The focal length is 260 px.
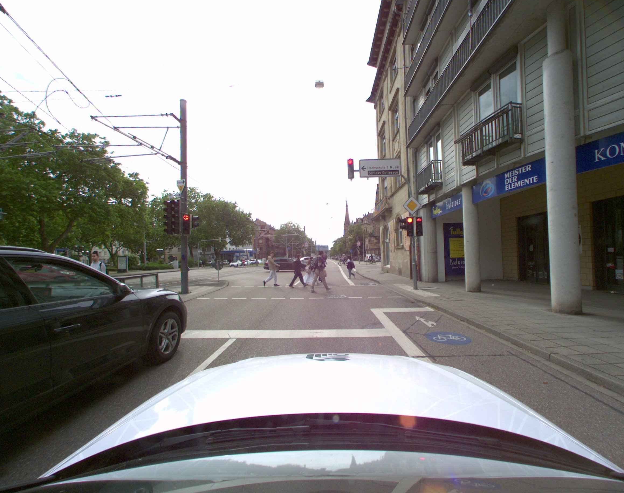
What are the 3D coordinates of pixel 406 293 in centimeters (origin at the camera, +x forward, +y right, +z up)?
(991, 369, -180)

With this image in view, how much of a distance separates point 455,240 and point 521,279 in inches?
131

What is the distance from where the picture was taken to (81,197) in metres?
30.4

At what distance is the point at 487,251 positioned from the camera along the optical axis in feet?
42.3

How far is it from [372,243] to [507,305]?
67.0m

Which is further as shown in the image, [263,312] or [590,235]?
[590,235]

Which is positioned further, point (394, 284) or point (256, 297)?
point (394, 284)

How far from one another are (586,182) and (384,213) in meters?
12.0

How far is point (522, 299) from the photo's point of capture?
7208mm

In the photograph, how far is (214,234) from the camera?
73.2m

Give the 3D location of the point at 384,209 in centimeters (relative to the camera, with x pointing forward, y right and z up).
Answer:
(1871, 528, 263)

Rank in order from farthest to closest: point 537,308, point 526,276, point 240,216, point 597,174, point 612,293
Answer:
point 240,216 → point 526,276 → point 597,174 → point 612,293 → point 537,308

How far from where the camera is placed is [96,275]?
10.00 ft

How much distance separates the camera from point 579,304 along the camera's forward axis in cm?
562

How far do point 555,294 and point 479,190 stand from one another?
4319 mm

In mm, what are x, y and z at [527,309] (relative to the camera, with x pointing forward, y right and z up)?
(5931, 5132, -1484)

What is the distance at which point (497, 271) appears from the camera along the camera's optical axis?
12806 millimetres

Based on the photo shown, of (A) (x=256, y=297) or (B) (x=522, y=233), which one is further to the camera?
(B) (x=522, y=233)

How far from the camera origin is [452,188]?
1013cm

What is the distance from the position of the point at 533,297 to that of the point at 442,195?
5577mm

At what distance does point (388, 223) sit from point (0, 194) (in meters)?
34.0

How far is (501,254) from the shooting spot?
1281 cm

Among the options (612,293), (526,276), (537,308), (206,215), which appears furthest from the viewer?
(206,215)
